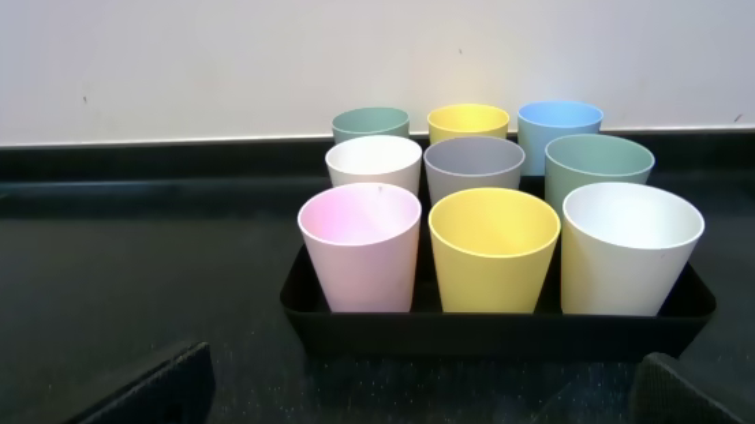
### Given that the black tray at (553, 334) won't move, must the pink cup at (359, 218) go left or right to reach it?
right

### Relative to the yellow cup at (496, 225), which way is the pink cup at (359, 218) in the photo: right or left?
left

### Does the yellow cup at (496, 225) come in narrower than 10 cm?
yes

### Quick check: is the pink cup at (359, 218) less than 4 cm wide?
no

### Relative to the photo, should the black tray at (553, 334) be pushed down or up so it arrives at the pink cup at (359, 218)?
up

